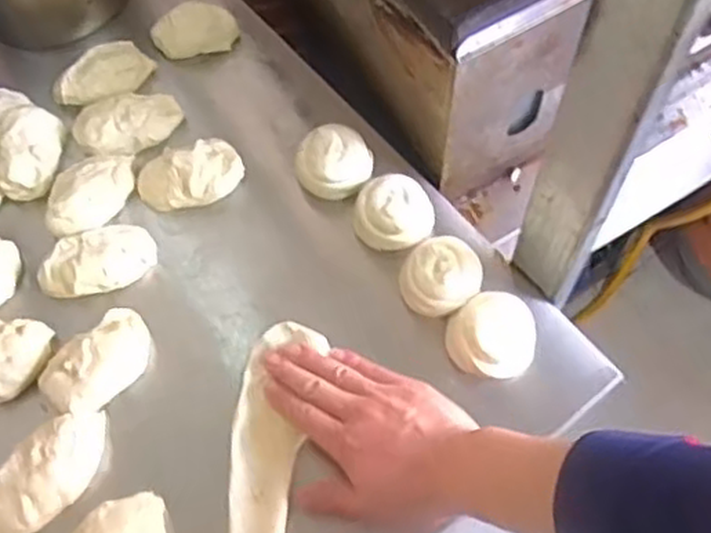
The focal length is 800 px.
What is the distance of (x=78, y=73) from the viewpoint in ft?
2.58

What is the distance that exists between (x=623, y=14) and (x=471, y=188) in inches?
16.17

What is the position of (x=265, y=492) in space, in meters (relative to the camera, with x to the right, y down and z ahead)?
(-0.068, 0.170, 0.610)

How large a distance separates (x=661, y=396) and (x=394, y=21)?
1277mm

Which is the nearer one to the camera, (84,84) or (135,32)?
(84,84)

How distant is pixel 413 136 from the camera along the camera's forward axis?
76.2 centimetres

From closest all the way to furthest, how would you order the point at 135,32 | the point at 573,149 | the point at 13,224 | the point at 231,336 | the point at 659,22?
the point at 659,22
the point at 573,149
the point at 13,224
the point at 135,32
the point at 231,336

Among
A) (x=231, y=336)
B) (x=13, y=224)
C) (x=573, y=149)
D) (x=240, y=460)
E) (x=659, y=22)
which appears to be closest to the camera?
(x=659, y=22)

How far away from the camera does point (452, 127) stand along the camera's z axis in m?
0.67

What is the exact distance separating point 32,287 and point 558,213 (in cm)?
47.6

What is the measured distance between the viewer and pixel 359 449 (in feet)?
1.95

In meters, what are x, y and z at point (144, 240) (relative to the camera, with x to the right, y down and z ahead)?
(-0.190, -0.023, 0.716)

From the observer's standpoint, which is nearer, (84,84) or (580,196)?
(580,196)

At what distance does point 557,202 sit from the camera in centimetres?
57.9

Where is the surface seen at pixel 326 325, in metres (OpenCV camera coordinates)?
(-0.042, 0.083, 1.147)

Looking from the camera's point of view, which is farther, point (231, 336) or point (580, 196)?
point (231, 336)

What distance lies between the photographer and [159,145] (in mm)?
770

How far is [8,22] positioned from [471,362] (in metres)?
0.59

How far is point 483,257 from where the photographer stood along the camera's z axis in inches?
28.07

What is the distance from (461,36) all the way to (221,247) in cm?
63.4

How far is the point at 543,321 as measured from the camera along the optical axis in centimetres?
71.8

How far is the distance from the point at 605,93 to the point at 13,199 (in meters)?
0.55

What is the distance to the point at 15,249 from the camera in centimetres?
72.0
